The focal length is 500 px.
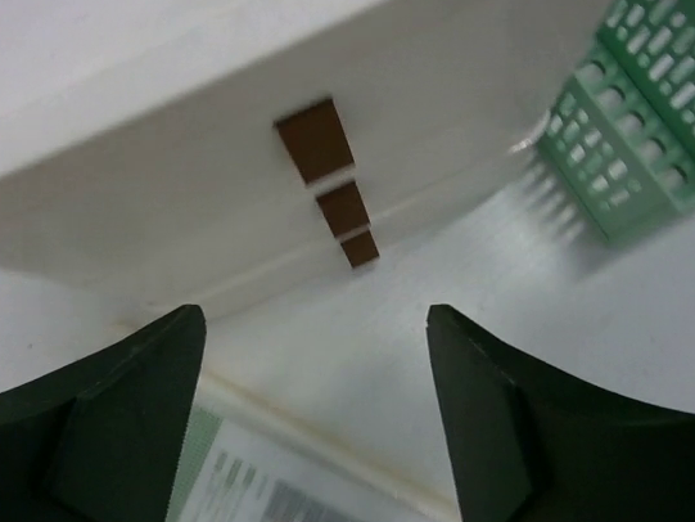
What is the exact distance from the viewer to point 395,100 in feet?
0.549

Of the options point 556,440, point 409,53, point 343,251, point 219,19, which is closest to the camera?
point 556,440

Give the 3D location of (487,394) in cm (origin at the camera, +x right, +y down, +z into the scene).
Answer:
(2.5, 2.4, 9.2)

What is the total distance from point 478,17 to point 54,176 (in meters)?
0.124

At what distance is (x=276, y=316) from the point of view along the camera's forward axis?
0.351 meters

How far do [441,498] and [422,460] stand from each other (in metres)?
0.025

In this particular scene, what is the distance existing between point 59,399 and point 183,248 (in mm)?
135

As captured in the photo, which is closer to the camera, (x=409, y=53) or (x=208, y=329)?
(x=409, y=53)

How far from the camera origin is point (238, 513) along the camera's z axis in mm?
326

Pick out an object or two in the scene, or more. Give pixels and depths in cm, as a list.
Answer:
- white drawer box [176,163]: 14.4 cm

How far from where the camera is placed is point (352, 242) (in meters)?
0.302

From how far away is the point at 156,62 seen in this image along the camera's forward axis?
12.0 cm

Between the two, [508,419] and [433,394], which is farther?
[433,394]

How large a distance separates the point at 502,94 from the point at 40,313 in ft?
1.159

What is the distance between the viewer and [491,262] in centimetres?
34.5

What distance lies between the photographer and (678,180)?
1.114ft

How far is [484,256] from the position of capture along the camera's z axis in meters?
0.346

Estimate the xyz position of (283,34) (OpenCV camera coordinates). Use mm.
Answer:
(-15, -54, 118)
